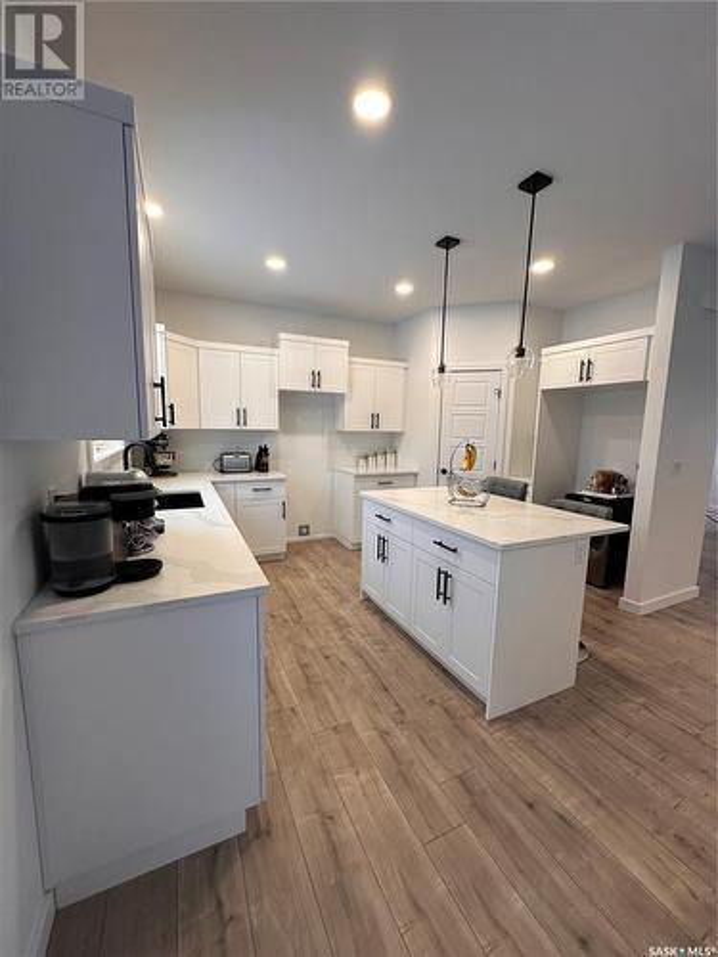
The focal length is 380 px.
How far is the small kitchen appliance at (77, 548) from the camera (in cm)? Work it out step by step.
Endpoints: (75, 500), (75, 596)
Actual size ≈ 30.1 cm
Apparent size = 596 − 500 = 96 px
Depth = focal length × actual size ÷ apparent size = 380 × 30.1 ÷ 96 = 119.1 cm
